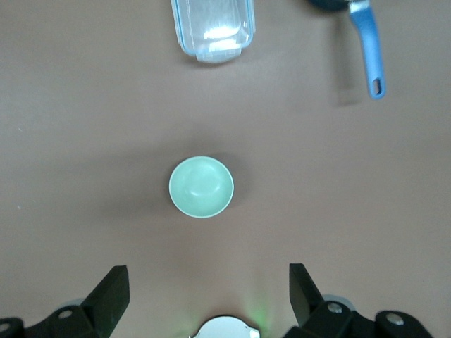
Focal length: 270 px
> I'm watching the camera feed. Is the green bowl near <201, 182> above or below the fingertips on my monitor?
above
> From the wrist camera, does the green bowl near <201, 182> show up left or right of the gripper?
left
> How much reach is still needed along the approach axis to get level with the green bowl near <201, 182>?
44.6 cm
